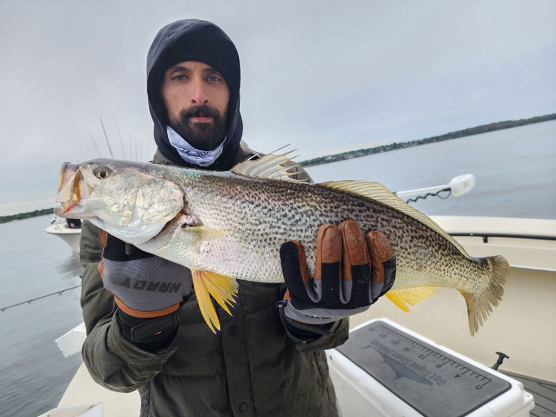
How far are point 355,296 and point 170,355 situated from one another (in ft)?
3.44

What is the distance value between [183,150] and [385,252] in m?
1.62

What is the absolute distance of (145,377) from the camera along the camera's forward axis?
1678 millimetres

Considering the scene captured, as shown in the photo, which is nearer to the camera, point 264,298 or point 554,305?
point 264,298

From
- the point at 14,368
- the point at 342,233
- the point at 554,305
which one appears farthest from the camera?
the point at 14,368

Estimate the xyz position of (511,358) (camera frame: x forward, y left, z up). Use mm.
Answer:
(3752, -2835, -1825)

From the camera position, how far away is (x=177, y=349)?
1.80 m

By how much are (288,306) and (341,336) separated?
0.58 meters

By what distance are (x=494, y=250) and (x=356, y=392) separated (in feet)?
9.00

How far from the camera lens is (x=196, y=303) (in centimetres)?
191

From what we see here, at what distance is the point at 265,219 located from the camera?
1.75 metres

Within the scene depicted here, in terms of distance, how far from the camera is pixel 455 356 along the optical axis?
257 cm

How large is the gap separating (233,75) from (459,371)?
9.91ft

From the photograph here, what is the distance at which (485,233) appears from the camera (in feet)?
13.5

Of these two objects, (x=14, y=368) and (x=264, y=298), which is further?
(x=14, y=368)

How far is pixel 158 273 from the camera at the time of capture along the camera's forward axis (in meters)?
1.65

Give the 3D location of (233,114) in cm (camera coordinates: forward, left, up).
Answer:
(257, 37, 78)

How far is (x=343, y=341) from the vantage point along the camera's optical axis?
2174mm

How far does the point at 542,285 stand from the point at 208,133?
162 inches

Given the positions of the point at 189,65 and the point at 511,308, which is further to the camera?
the point at 511,308

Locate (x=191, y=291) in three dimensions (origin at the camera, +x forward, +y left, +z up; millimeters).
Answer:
(1853, 517, -500)

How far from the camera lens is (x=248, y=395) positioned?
1.80 metres

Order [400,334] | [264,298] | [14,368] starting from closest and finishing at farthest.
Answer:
1. [264,298]
2. [400,334]
3. [14,368]
